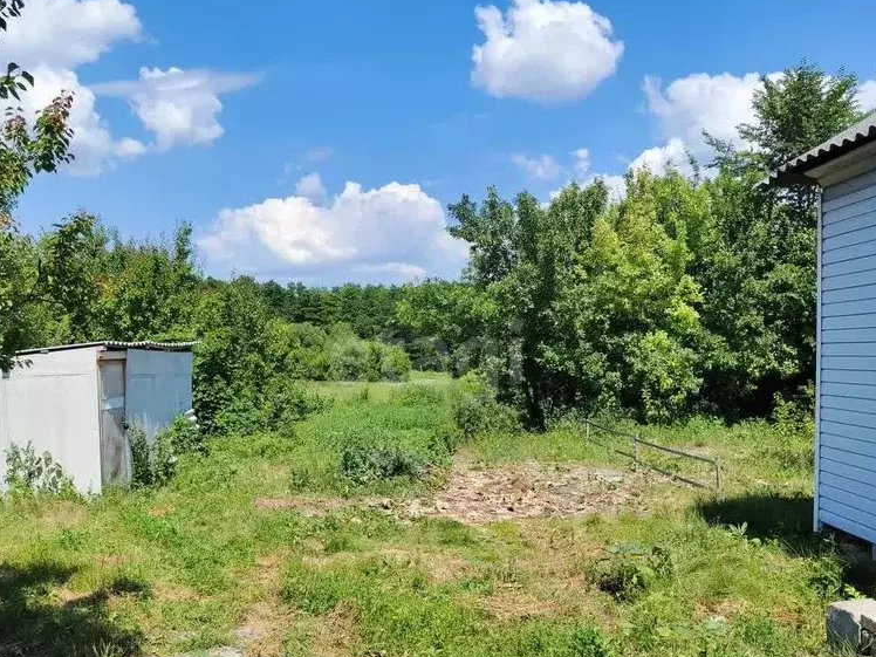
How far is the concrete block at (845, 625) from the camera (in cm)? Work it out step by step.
Edge pixels: (843, 601), (843, 646)
True span ≈ 29.0 cm
Apparent span = 646 - 601 = 45 px
Focal length ≈ 760 px
Distance = focal length · true span / apparent span = 760 · 29.0 / 45 = 489.8 cm
